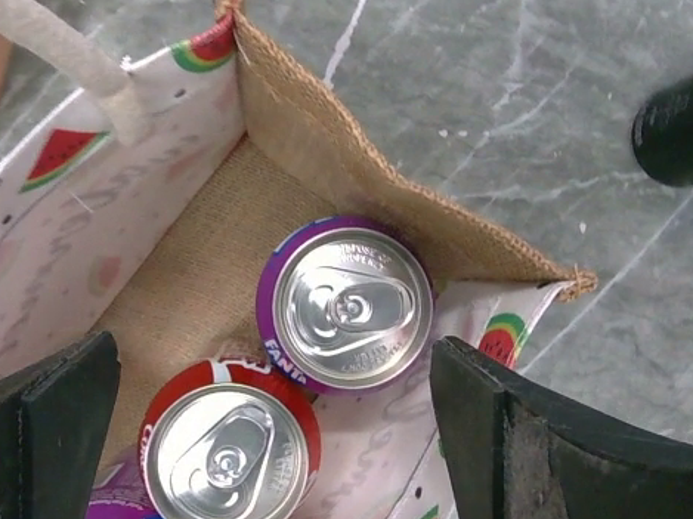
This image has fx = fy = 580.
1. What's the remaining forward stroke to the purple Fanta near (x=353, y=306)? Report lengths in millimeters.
34mm
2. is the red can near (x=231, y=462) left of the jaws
yes
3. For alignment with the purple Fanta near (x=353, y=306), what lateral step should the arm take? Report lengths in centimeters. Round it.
right: 2cm
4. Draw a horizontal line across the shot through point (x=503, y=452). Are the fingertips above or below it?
above
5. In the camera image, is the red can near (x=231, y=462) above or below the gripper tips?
below
